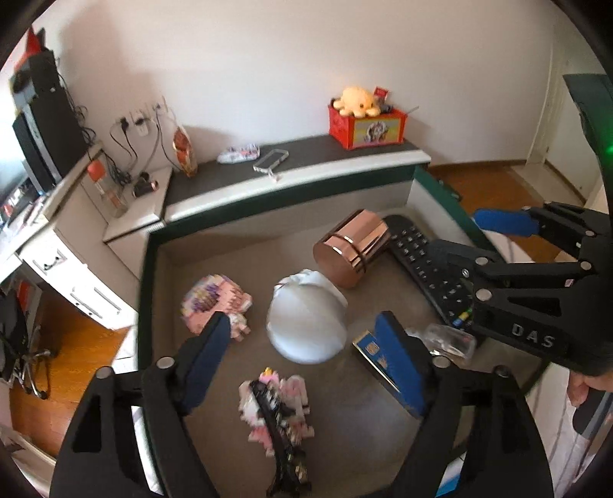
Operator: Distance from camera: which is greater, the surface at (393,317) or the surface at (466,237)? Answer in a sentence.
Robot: The surface at (466,237) is the more distant one.
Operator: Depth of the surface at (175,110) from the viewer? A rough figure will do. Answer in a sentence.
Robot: The depth is 76 cm.
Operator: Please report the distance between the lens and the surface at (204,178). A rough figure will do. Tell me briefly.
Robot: Roughly 89 cm.
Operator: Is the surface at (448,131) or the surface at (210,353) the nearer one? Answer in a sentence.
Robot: It's the surface at (210,353).
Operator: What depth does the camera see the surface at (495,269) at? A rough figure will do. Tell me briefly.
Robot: Estimated at 9 cm.
